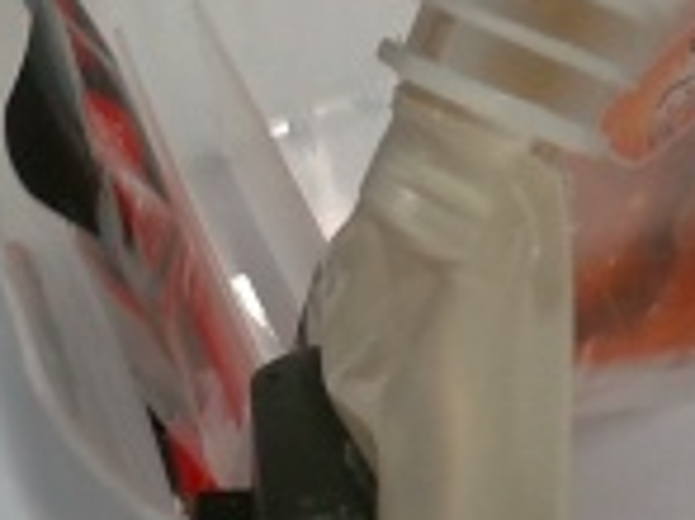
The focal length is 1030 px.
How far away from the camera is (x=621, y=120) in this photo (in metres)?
0.257

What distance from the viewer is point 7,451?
0.269 metres

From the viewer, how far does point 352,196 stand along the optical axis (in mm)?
312

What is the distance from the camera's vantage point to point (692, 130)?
0.220m
